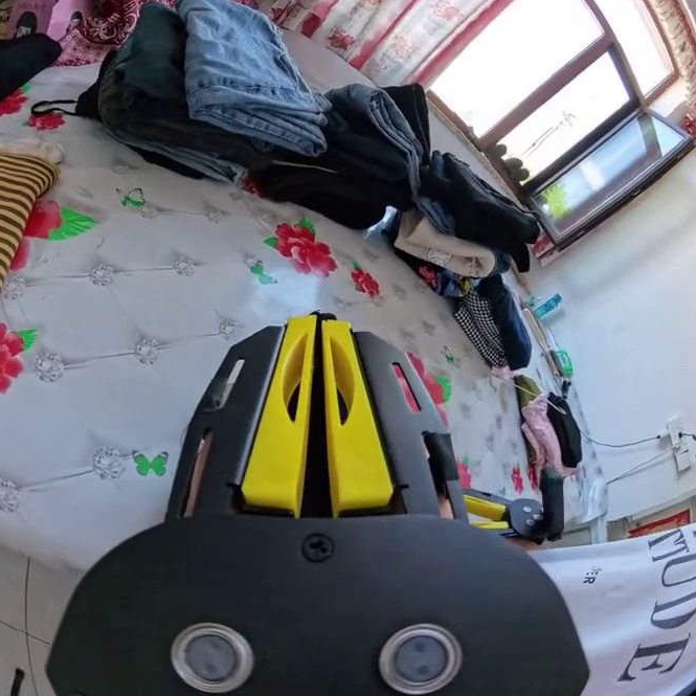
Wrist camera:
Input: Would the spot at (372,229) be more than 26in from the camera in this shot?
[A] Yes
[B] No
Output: A
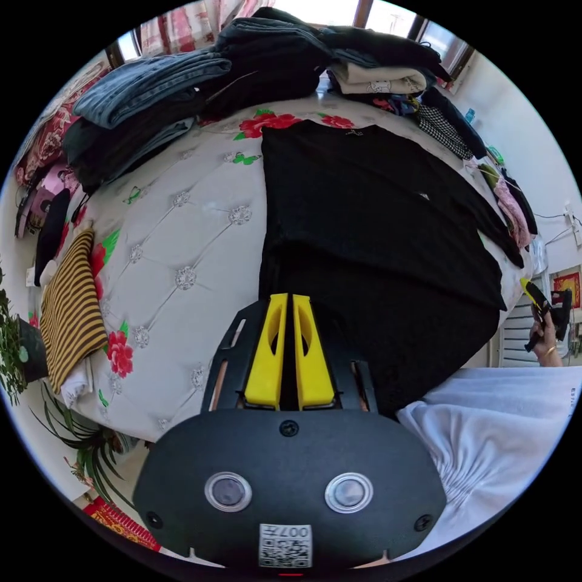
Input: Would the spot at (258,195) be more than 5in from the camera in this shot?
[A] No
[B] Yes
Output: B
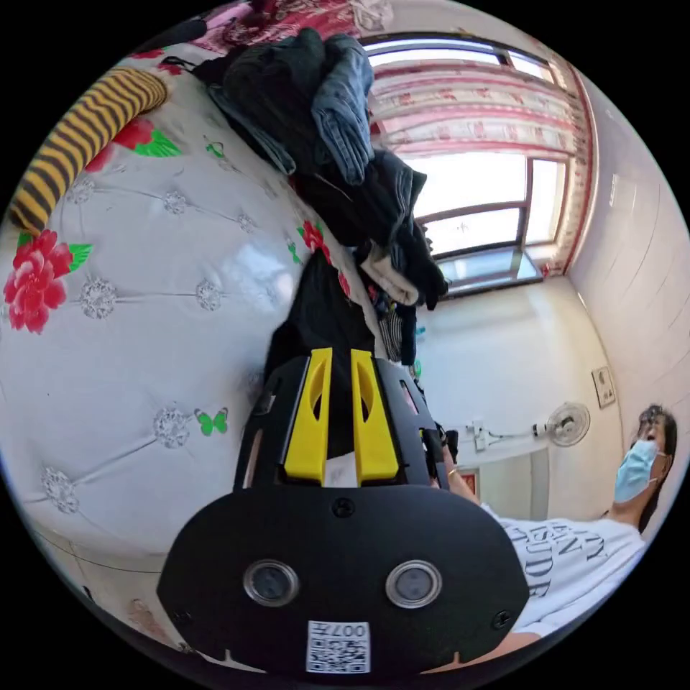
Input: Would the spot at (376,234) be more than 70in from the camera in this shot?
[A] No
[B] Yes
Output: A
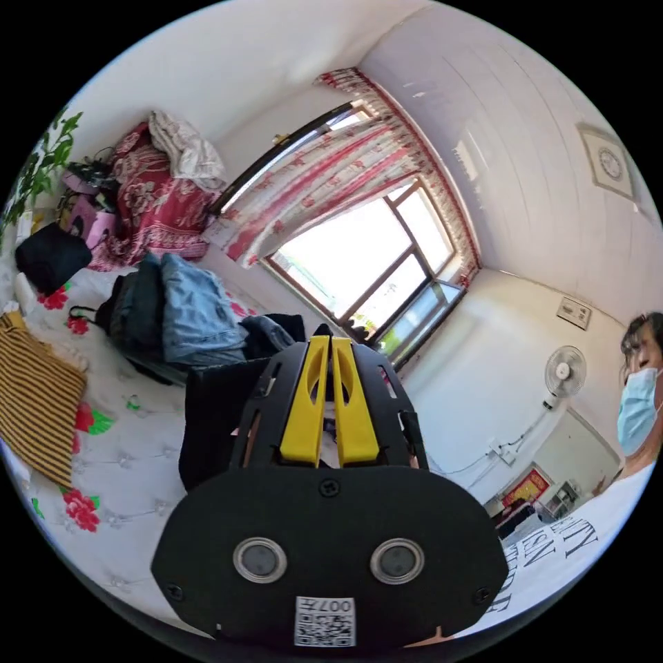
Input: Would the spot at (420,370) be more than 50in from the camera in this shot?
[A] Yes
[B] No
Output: A
